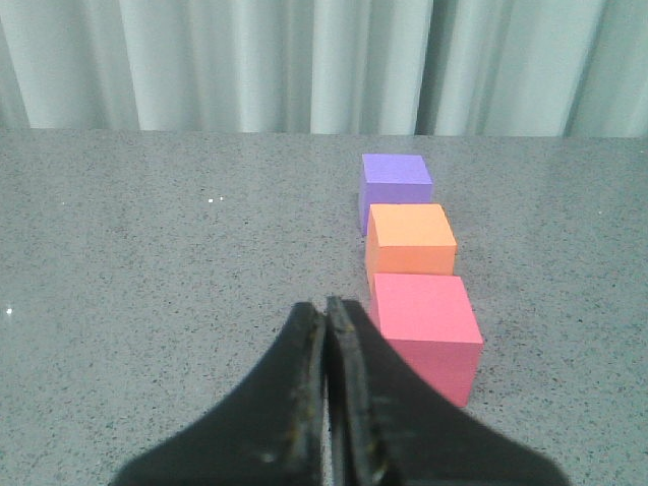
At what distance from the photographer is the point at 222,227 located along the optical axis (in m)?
0.49

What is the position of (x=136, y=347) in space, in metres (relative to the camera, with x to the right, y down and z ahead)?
(-0.134, 0.074, 0.363)

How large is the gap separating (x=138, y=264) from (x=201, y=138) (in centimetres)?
26.8

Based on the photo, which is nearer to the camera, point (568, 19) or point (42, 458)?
point (42, 458)

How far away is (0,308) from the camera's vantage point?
1.282ft

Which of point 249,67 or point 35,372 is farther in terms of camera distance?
point 249,67

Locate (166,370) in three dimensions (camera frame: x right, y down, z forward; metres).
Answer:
(-0.108, 0.087, 0.347)

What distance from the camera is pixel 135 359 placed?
354 mm

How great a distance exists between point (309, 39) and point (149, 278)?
14.83 inches

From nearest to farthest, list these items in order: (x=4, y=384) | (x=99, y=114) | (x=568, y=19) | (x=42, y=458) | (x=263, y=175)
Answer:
(x=42, y=458) < (x=4, y=384) < (x=263, y=175) < (x=568, y=19) < (x=99, y=114)

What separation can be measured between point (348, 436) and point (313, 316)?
3.1 cm

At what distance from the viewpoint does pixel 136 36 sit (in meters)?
0.60

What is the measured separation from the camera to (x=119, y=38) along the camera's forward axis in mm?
625

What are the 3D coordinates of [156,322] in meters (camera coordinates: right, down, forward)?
(-0.127, 0.060, 0.383)

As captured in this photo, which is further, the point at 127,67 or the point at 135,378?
the point at 127,67

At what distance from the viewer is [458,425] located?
2.74 inches

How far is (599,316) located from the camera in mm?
404

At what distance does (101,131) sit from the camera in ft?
2.17

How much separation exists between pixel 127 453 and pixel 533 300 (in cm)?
32.0

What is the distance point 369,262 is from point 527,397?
5.98 inches

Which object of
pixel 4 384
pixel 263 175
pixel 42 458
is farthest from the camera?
pixel 263 175

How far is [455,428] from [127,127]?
725mm

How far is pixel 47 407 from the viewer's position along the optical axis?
0.32 meters
